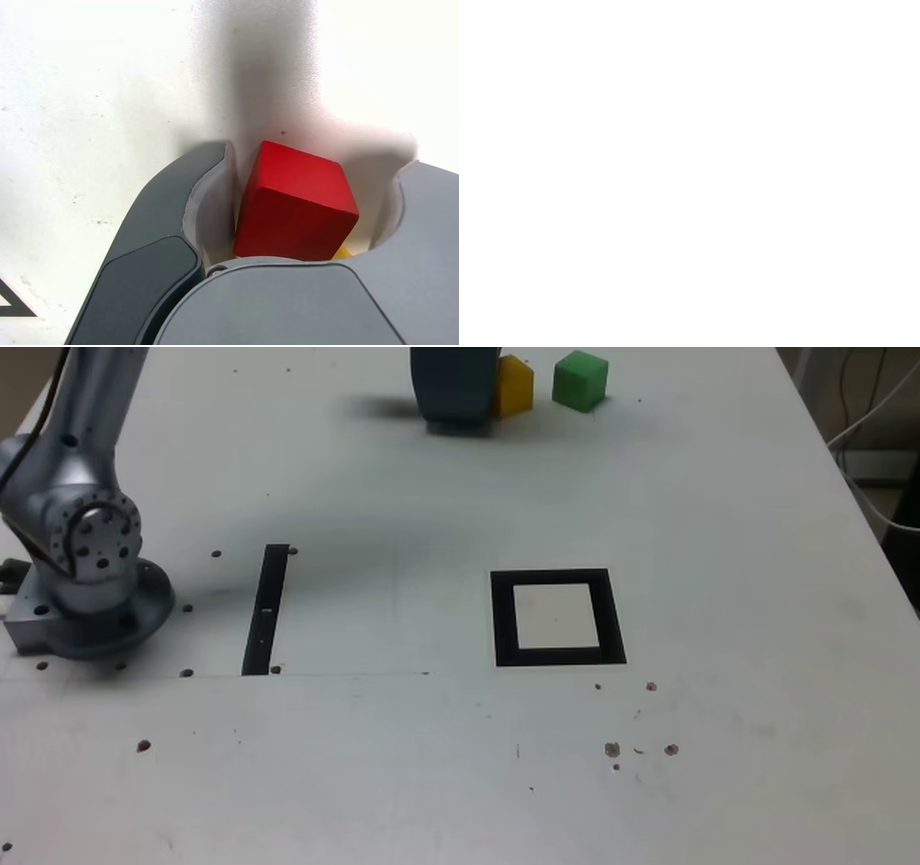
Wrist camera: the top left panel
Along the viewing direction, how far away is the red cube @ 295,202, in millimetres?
105 mm from the camera.
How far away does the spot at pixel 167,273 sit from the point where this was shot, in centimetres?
6.8 cm.
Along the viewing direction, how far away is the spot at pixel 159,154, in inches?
Around 5.9 in.
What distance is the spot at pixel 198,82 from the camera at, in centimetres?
The camera is 12.6 cm from the spot at pixel 198,82.
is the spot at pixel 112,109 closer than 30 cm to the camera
yes
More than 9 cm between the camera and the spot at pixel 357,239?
yes
